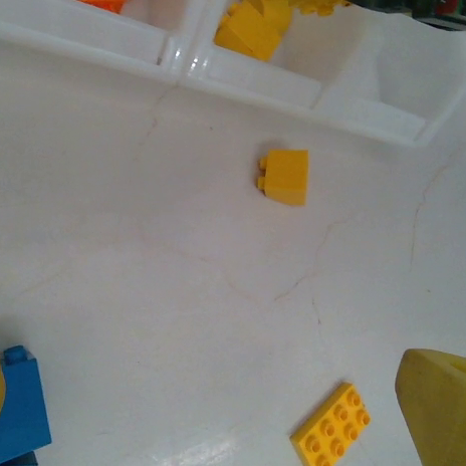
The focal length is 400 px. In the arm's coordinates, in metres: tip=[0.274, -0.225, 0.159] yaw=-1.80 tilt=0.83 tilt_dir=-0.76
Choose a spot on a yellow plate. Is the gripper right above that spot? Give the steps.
Yellow plate: pixel (331, 426)
Going straight down, the gripper lands at: (72, 344)
Gap right in the picture: about 0.178 m
Gap up in the picture: about -0.061 m
Picture right, in the arm's axes = (cos(yaw), sin(yaw)) = (cos(-1.80), sin(-1.80)) = (-0.227, -0.974)
Picture up, in the arm's axes = (-sin(yaw), cos(yaw)) = (0.974, -0.227)
Move = gap right * picture right + gap up * picture up = 0.178 * (-0.227, -0.974) + (-0.061) * (0.974, -0.227) = (-0.100, -0.160) m
New position = tip + move = (0.274, -0.225) + (-0.100, -0.160) = (0.174, -0.385) m
Distance to move = sqrt((-0.100)^2 + (-0.160)^2) = 0.189 m
Lined up (within 0.02 m)? 0.189 >= 0.02, so no
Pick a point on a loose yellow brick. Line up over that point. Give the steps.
Loose yellow brick: pixel (284, 176)
Going straight down, the gripper lands at: (72, 344)
Gap right in the picture: about 0.135 m
Gap up in the picture: about 0.111 m
Picture right, in the arm's axes = (cos(yaw), sin(yaw)) = (cos(-1.80), sin(-1.80)) = (-0.227, -0.974)
Picture up, in the arm's axes = (-sin(yaw), cos(yaw)) = (0.974, -0.227)
Move = gap right * picture right + gap up * picture up = 0.135 * (-0.227, -0.974) + 0.111 * (0.974, -0.227) = (0.077, -0.157) m
New position = tip + move = (0.274, -0.225) + (0.077, -0.157) = (0.351, -0.382) m
Distance to move = sqrt(0.077^2 + (-0.157)^2) = 0.175 m
Lined up to begin with (within 0.02 m)? 0.175 >= 0.02, so no
